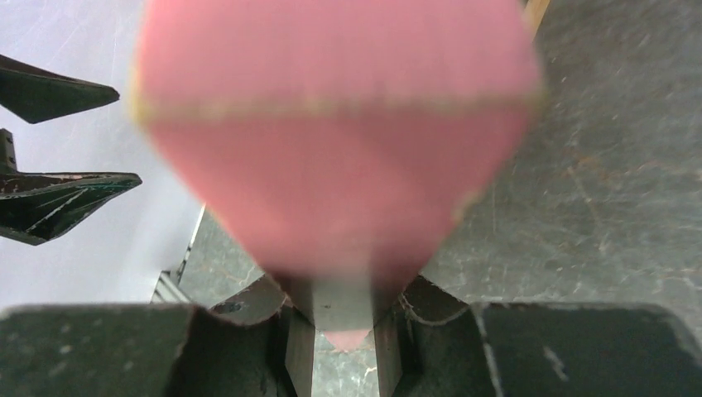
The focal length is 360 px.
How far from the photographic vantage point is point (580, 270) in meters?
0.318

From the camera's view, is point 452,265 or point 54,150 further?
point 54,150

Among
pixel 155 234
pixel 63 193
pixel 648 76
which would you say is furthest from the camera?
pixel 155 234

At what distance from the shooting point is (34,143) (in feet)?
1.908

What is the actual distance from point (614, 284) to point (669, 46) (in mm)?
215

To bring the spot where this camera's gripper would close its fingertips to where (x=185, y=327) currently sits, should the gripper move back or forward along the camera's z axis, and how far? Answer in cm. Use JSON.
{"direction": "back", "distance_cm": 11.5}

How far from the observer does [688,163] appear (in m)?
0.288

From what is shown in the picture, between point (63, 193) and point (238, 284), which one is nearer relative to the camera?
point (63, 193)

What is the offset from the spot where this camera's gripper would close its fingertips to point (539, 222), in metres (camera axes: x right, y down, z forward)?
(0.187, 0.006, 0.198)

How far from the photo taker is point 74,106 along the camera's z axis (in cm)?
30.5

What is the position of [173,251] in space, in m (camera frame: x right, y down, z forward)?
(-0.397, 0.116, 0.804)

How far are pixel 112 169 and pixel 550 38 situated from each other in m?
0.733

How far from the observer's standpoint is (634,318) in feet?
0.107

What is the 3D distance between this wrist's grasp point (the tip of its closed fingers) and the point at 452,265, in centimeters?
27.3

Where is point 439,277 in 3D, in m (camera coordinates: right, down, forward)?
(0.101, 0.086, 0.398)

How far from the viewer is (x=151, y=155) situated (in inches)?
28.07

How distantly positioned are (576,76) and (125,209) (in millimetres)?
774

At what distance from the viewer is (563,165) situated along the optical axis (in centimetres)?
34.4

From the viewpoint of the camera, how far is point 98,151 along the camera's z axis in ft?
2.124

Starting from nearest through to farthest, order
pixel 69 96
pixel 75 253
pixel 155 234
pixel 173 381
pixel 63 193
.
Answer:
pixel 173 381, pixel 63 193, pixel 69 96, pixel 75 253, pixel 155 234

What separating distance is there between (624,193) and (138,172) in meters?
0.770

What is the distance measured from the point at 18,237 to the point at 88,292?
564mm

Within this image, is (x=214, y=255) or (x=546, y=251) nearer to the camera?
(x=546, y=251)

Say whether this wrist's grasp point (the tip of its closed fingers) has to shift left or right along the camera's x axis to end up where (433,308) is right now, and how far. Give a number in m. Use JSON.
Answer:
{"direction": "right", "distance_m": 0.019}

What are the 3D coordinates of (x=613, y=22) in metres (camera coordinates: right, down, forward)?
(0.255, -0.172, 0.343)

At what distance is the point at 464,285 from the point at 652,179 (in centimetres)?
18.9

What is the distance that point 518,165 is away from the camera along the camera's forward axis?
37.0 cm
